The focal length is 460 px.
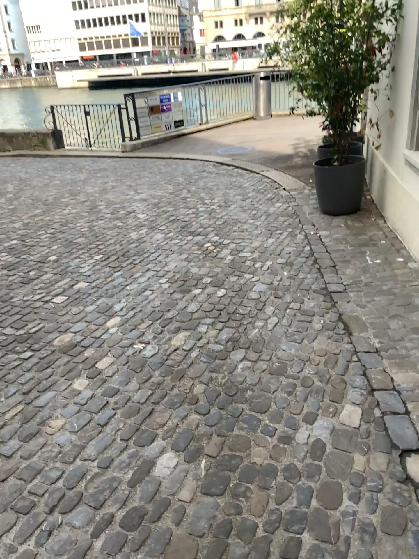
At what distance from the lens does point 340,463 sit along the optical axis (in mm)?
1925

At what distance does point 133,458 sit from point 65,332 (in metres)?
1.31

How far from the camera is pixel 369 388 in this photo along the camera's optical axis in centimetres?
236

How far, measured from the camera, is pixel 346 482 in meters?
1.83

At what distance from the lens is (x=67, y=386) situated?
8.25ft

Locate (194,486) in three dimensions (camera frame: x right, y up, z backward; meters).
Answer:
(-0.06, -0.85, -1.85)

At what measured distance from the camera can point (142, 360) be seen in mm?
2719

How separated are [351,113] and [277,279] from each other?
2.08 meters

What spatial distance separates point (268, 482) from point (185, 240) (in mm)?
3074

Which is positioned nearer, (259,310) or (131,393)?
(131,393)

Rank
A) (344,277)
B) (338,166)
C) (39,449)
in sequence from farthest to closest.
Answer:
(338,166), (344,277), (39,449)

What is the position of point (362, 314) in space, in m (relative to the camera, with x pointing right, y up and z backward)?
(1.01, -0.27, -3.06)

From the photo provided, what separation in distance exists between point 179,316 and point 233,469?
4.58ft

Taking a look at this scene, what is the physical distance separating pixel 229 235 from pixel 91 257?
1372 mm

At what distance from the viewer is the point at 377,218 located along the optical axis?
4.88m

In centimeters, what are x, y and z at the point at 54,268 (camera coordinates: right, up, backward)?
(-140, 4, -422)

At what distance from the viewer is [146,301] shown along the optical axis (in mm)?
3439

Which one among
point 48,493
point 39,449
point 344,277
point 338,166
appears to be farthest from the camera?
point 338,166

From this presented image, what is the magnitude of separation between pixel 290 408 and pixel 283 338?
650 mm

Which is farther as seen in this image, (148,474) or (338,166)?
(338,166)

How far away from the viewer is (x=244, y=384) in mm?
2457

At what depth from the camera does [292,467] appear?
1.92 meters
